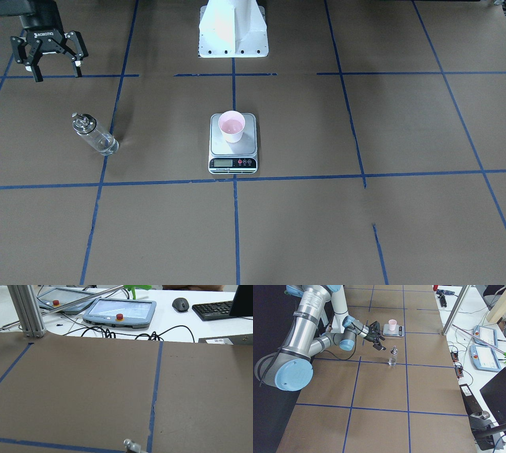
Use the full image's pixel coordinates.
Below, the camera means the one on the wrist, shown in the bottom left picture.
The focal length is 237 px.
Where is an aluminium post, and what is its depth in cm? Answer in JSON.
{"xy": [20, 298], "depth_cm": 66.2}
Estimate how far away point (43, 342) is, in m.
0.727
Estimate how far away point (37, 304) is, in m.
0.689
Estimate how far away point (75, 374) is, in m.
0.617
